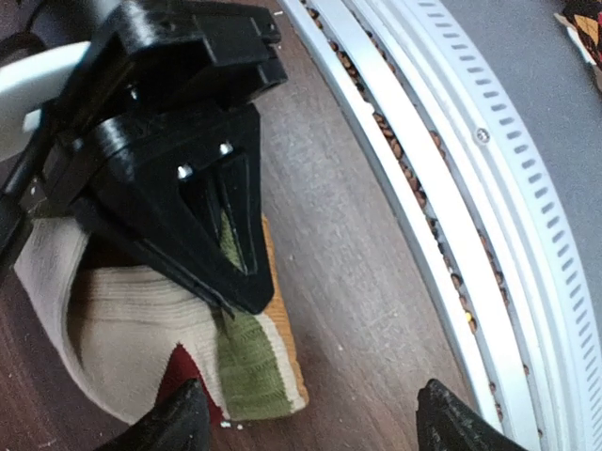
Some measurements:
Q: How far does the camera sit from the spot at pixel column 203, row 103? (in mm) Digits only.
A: 89
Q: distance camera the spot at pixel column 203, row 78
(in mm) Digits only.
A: 71
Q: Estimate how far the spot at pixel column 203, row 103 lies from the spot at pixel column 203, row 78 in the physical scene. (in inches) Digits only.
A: 0.8
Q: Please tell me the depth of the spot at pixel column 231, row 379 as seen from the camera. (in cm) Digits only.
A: 12.9
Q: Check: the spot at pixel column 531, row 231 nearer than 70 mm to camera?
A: No
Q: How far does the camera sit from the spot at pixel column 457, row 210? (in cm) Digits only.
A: 16.9
